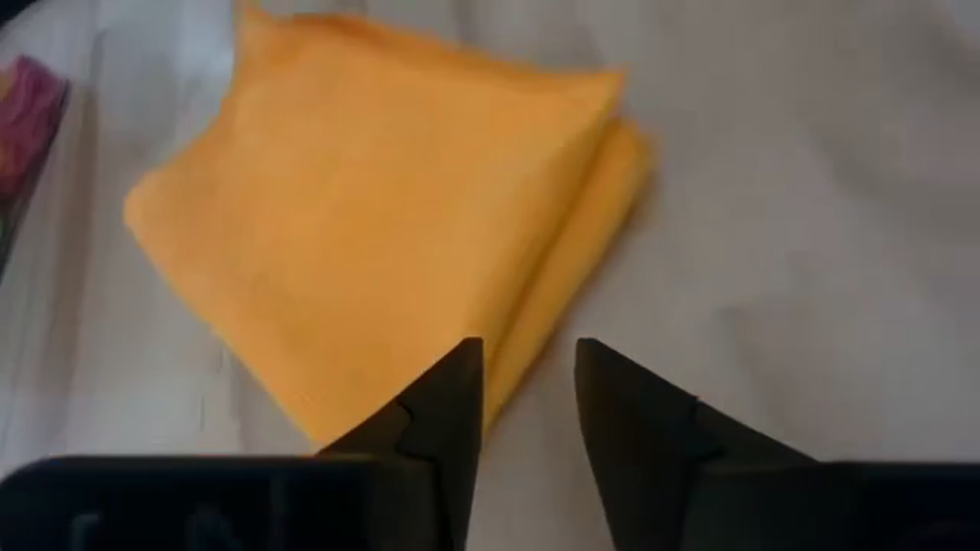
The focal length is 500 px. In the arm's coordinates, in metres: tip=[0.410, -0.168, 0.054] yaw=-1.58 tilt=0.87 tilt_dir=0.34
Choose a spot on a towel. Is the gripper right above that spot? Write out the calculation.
Towel: pixel (378, 221)
Where the gripper would land: (593, 412)
Gap right in the picture ≈ -0.067 m
Gap up in the picture ≈ 0.068 m
Picture right, in the arm's axes = (cos(yaw), sin(yaw)) = (cos(-1.58), sin(-1.58)) = (-0.009, -1.000)
Picture up, in the arm's axes = (-sin(yaw), cos(yaw)) = (1.000, -0.009)
Move = gap right · picture right + gap up · picture up = -0.067 · (-0.009, -1.000) + 0.068 · (1.000, -0.009) = (0.069, 0.066) m
Goal = tip + move = (0.410, -0.168) + (0.069, 0.066) = (0.479, -0.102) m
Length of the move = √(0.069² + 0.066²) = 0.095 m
Lined up (within 0.02 m)? 0.095 ≥ 0.02, so no
